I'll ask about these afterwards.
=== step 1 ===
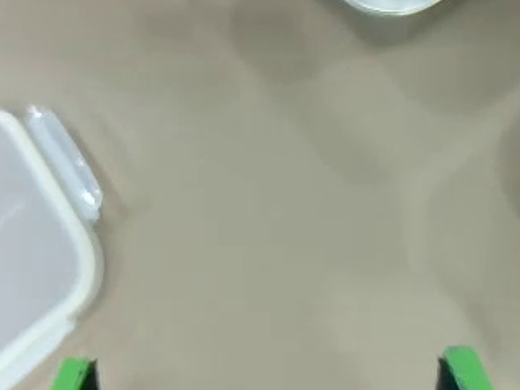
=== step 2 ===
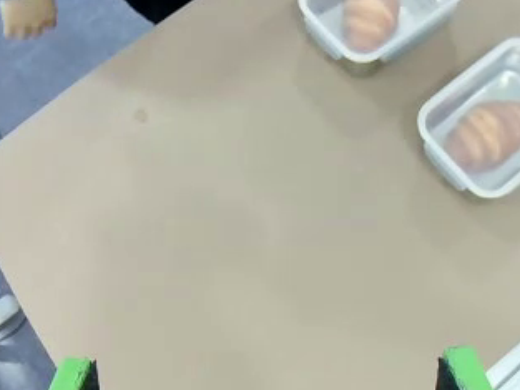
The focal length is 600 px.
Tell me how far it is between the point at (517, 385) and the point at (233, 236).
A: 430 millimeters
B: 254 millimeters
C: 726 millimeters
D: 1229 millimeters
A: 430 millimeters
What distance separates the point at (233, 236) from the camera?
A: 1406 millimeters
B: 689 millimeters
B: 689 millimeters
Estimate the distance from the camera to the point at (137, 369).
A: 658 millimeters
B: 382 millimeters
A: 658 millimeters
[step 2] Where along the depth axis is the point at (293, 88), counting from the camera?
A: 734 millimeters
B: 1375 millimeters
A: 734 millimeters
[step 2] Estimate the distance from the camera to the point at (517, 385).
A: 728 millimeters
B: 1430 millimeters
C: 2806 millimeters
A: 728 millimeters
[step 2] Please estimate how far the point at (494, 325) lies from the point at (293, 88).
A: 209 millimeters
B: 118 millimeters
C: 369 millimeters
C: 369 millimeters
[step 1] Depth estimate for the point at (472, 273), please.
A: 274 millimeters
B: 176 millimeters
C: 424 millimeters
A: 274 millimeters
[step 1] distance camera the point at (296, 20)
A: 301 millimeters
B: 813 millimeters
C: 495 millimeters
A: 301 millimeters
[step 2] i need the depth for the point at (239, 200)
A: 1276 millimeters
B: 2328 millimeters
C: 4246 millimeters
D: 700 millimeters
D: 700 millimeters
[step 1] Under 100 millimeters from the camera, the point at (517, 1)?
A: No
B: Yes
A: No
